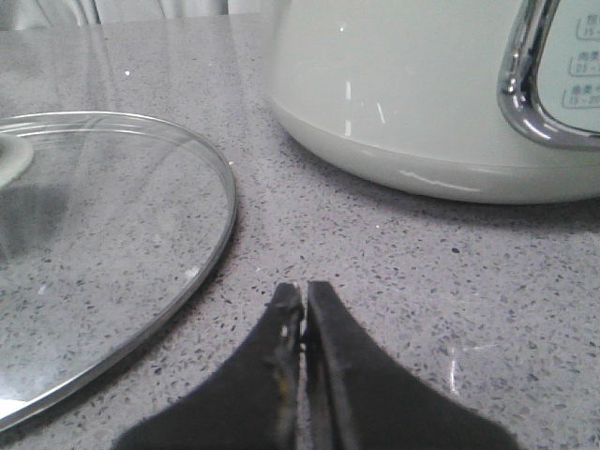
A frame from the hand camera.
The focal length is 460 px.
What's the z-distance of the point at x=185, y=105 from the camera? In m, please. Roughly is fine.
0.36 metres.

What's the z-distance of the point at x=88, y=394 from the camera? In m, please. Roughly is fine.
0.15 metres.

What's the z-distance of the point at x=410, y=338 from the camera? In m, please. Roughly is fine.
0.17 metres.

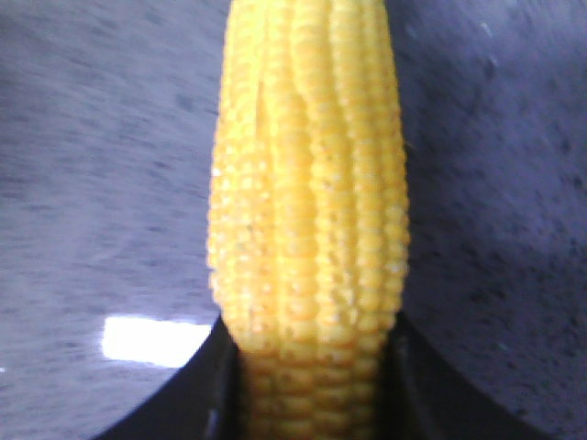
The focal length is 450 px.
What's the z-distance of the point at x=38, y=360 from the camera? In m, please. Roughly is fine.
0.18 metres.

What's the z-distance of the point at x=440, y=380 from the camera? In m, please. Roughly is fine.
0.08 metres.

What's the z-distance of the point at x=36, y=93 from the camera? In m, please. Roughly is fine.
0.19 metres.

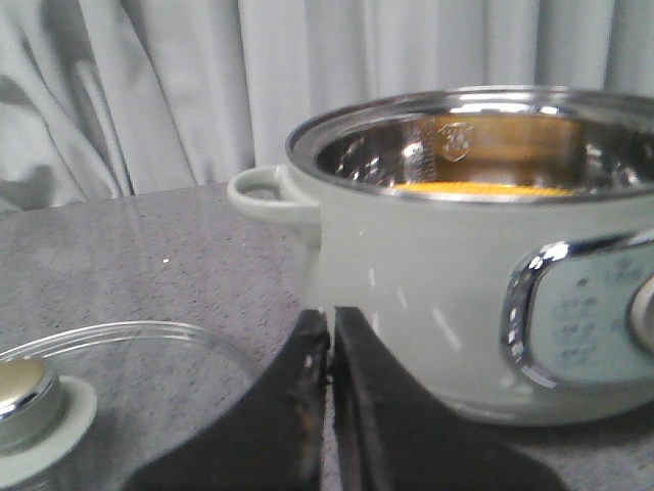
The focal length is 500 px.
What's the z-distance of the point at x=390, y=233 from the camera? In m, please. Roughly is fine.
0.22 metres.

What's the z-distance of the point at x=226, y=159 from the camera? In m, please. Roughly is fine.
0.68 metres.

What's the z-distance of the point at x=219, y=315 from the camera? In m, please. Roughly is fine.
0.40 metres.

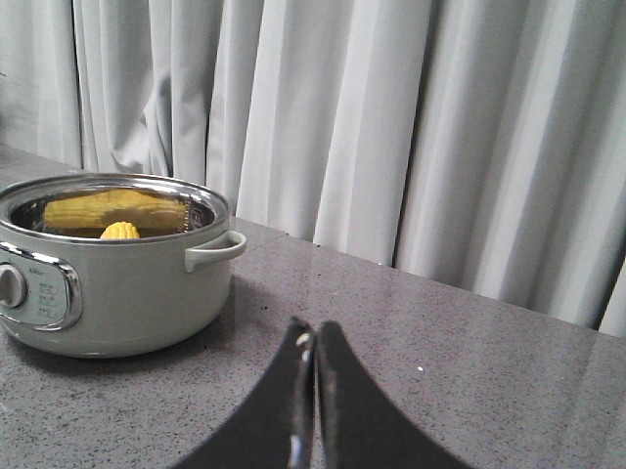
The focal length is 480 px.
What's the z-distance of the point at x=25, y=82 from the camera? In m, please. Roughly is fine.
1.21 metres.

What's the z-distance of the point at x=72, y=393 from the camera? In m, please. Roughly is fine.
0.43 metres.

What's the z-distance of the point at x=389, y=310 from the camera? In m, please. Roughly is fine.
0.66 metres.

